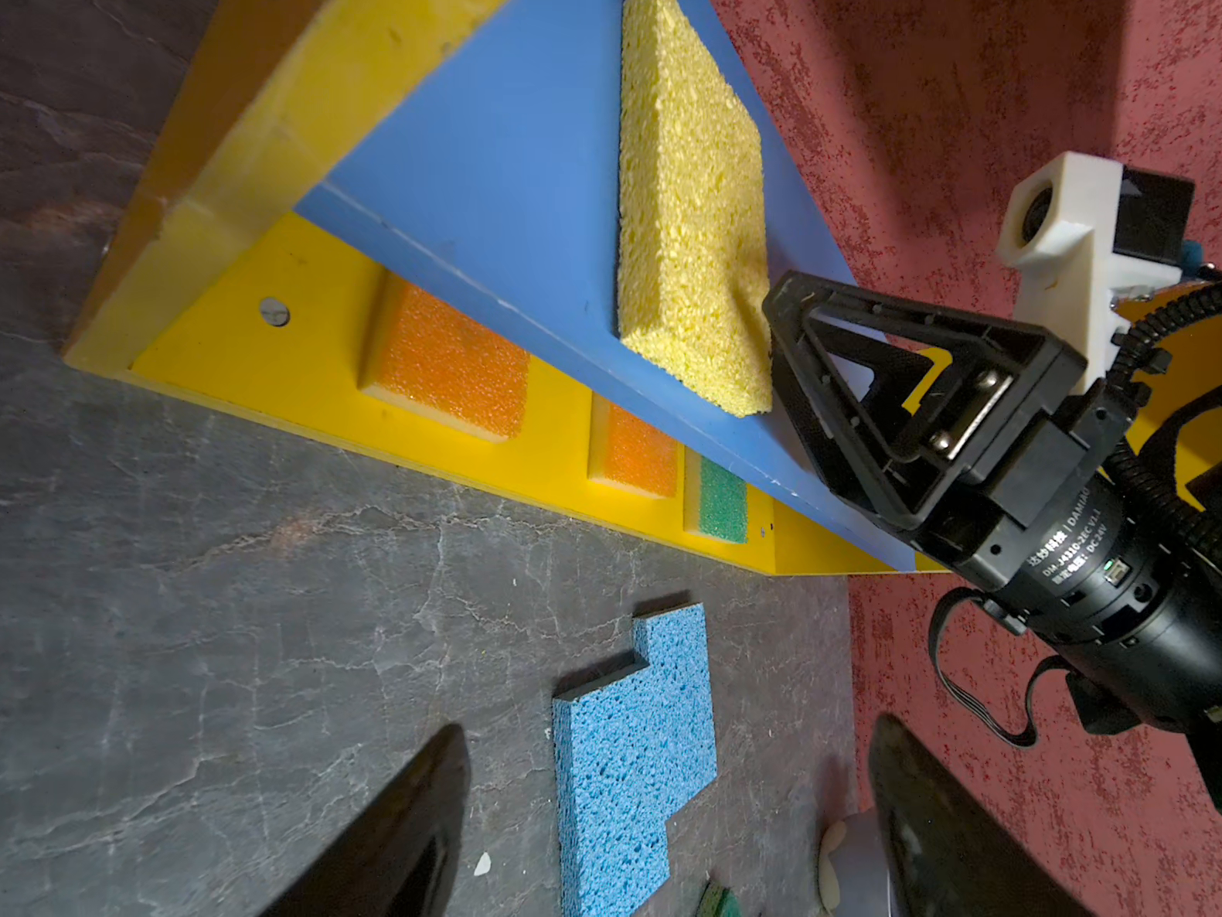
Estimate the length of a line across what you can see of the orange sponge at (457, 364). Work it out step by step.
Actual span ~ 7.0 cm
Opposite edges: (374, 332), (525, 391)
Span in the image = sqrt((525 - 374)**2 + (391 - 332)**2) = 162 px
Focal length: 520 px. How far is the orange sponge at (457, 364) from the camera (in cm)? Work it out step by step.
Depth = focal length * actual span / span in the image = 520 * 7.0 / 162 = 22.5 cm
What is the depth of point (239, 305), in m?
0.186
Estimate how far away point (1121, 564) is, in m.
0.170
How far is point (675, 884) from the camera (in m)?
0.361
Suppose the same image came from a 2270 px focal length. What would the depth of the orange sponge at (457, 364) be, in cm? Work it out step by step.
Depth = focal length * actual span / span in the image = 2270 * 7.0 / 162 = 98.1 cm
